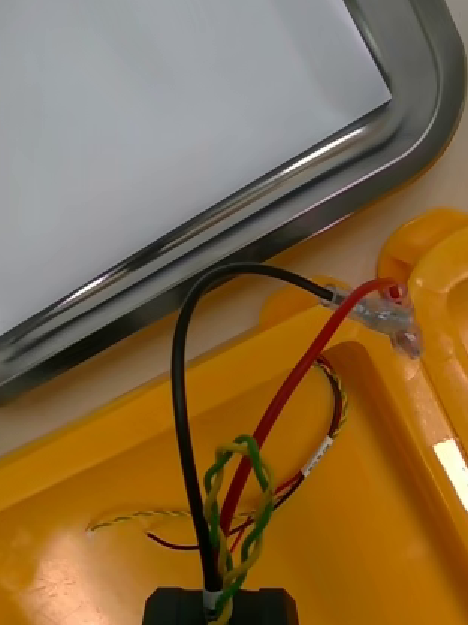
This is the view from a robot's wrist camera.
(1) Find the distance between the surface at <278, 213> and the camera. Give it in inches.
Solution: approximately 9.3 in
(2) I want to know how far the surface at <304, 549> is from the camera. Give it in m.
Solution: approximately 0.308 m
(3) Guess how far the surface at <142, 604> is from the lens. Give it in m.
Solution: approximately 0.318 m
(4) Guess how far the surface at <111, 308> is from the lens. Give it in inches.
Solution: approximately 9.8 in
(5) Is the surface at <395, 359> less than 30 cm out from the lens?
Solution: yes
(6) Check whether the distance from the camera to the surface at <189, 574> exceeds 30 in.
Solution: no
